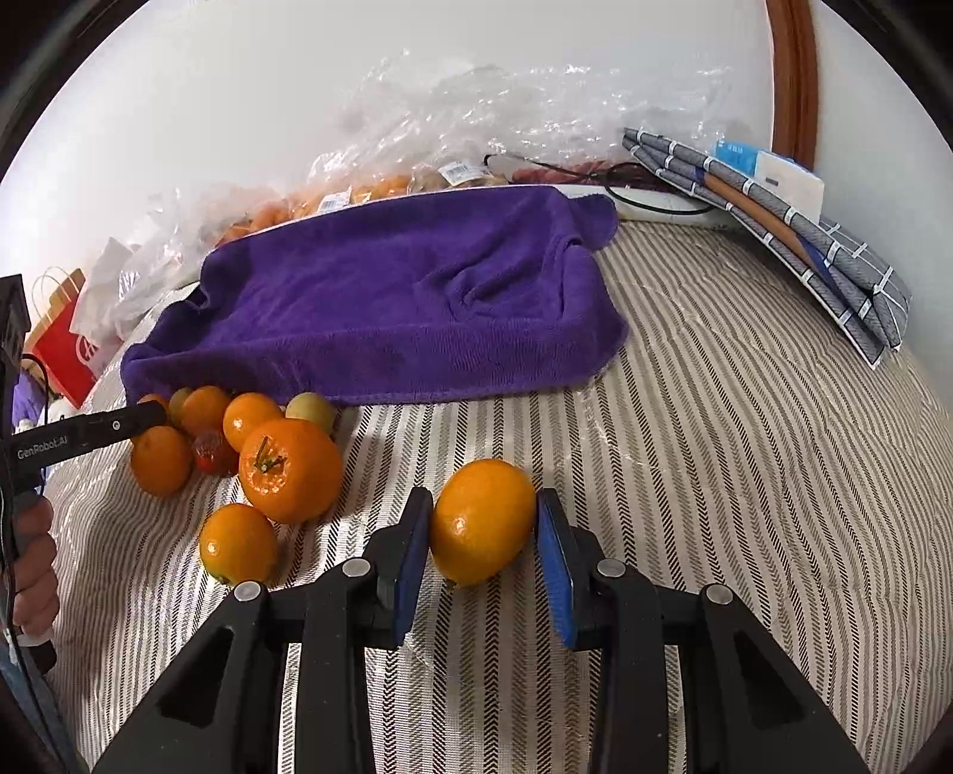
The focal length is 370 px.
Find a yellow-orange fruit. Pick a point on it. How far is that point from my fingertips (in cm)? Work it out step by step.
Where the fingertips would meet: at (486, 506), depth: about 12.9 cm
Yellow-orange fruit: at (483, 521), depth: about 9.9 cm
Forward = object depth - fingertip depth = 9.9 - 12.9 = -3.0 cm
Right of the fingertips: about -0.1 cm
Down from the fingertips: about -0.4 cm
Straight-line distance = sqrt(forward^2 + right^2 + down^2) = sqrt((-3.0)^2 + (-0.1)^2 + (-0.4)^2) = 3.0 cm
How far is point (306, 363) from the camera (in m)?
0.161
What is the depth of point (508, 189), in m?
0.273
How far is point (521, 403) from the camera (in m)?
0.165
